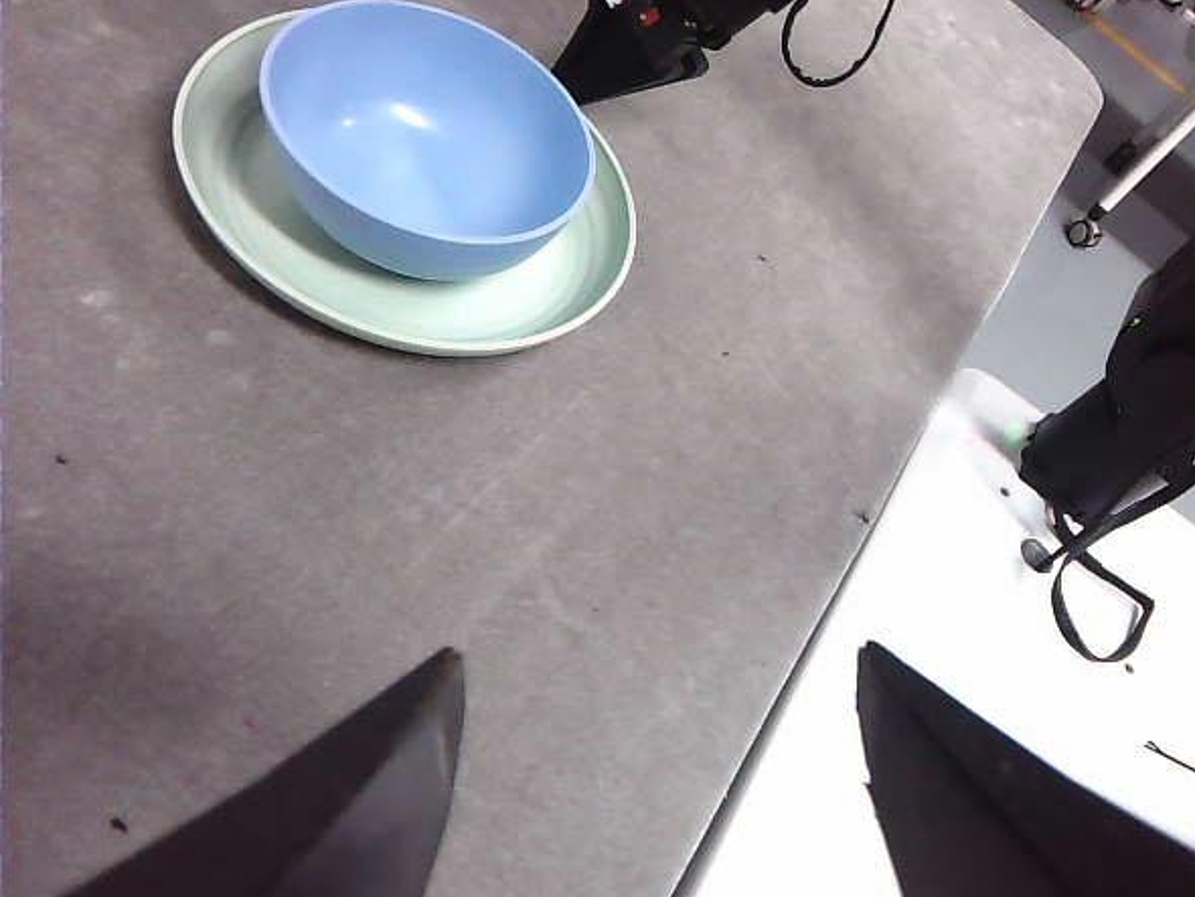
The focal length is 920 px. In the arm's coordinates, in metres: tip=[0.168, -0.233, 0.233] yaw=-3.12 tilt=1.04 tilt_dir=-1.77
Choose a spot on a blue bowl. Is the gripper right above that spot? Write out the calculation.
Blue bowl: pixel (438, 150)
Going straight down, the gripper lands: below the image
Offset right in the image ≈ -0.049 m
Offset up in the image ≈ 0.335 m
Image right, in the arm's axes = (cos(yaw), sin(yaw)) = (cos(-3.12), sin(-3.12)) = (-1.000, -0.022)
Image up, in the arm's axes = (-sin(yaw), cos(yaw)) = (0.022, -1.000)
Move = offset right × image right + offset up × image up = -0.049 × (-1.000, -0.022) + 0.335 × (0.022, -1.000) = (0.056, -0.334) m
Goal = tip + move = (0.168, -0.233) + (0.056, -0.334) = (0.224, -0.567) m
Distance to move = √(0.056² + (-0.334)²) = 0.339 m
Lined up (within 0.02 m)? 0.339 ≥ 0.02, so no
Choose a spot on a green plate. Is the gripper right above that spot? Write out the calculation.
Green plate: pixel (533, 302)
Going straight down, the gripper lands: below the image
Offset right in the image ≈ 0.007 m
Offset up in the image ≈ 0.261 m
Image right, in the arm's axes = (cos(yaw), sin(yaw)) = (cos(-3.12), sin(-3.12)) = (-1.000, -0.022)
Image up, in the arm's axes = (-sin(yaw), cos(yaw)) = (0.022, -1.000)
Move = offset right × image right + offset up × image up = 0.007 × (-1.000, -0.022) + 0.261 × (0.022, -1.000) = (-0.001, -0.261) m
Goal = tip + move = (0.168, -0.233) + (-0.001, -0.261) = (0.167, -0.494) m
Distance to move = √((-0.001)² + (-0.261)²) = 0.261 m
Lined up (within 0.02 m)? 0.261 ≥ 0.02, so no
